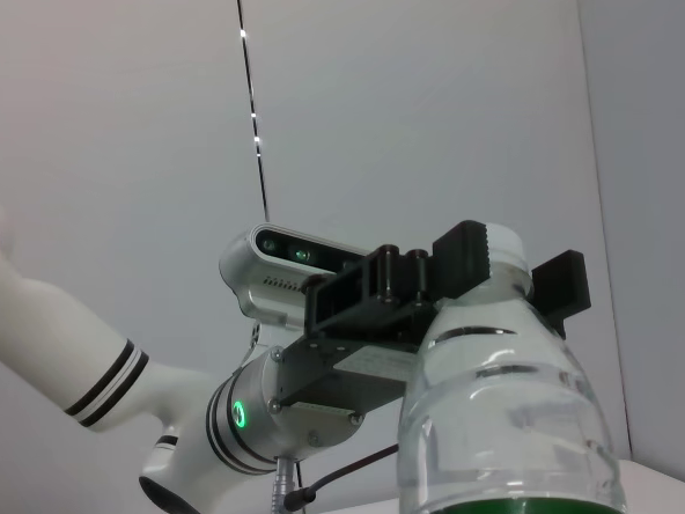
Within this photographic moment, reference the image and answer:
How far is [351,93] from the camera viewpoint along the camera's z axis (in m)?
0.790

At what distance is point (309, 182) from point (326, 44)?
155 millimetres

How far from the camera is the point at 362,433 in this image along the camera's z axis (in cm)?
79.5

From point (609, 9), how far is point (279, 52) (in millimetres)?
370

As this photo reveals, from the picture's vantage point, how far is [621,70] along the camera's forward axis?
2.547 feet

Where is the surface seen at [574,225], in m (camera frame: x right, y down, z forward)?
(0.277, -0.038, 0.839)

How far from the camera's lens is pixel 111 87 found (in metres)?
0.733

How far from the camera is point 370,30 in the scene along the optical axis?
79.5 cm

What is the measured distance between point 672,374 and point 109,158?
2.091 feet

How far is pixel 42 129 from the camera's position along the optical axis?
0.719 m

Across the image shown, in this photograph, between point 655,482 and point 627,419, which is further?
point 627,419

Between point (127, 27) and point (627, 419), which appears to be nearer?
point (127, 27)

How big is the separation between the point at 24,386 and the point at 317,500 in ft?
1.089

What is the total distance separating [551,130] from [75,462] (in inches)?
25.30

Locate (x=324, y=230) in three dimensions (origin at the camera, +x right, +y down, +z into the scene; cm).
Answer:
(-2.0, -2.9, 78.2)

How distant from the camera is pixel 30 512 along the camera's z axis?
71.2 centimetres

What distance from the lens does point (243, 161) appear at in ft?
2.500

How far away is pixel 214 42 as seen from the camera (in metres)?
0.757

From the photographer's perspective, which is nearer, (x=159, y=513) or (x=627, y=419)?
(x=159, y=513)

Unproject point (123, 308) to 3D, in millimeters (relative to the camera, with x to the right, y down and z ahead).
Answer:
(-228, 54, 734)

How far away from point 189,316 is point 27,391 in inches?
6.82
